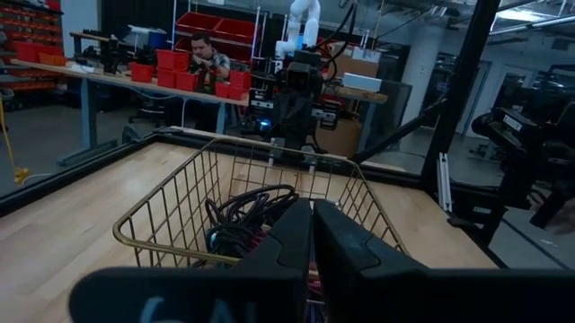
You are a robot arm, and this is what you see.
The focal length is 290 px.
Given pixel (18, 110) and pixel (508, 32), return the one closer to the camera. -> pixel (18, 110)
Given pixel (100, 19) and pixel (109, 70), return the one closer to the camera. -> pixel (109, 70)
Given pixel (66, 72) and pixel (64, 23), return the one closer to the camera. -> pixel (66, 72)
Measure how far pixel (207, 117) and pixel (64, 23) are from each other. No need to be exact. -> 2.7 m
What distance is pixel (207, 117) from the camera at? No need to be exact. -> 3.1 m
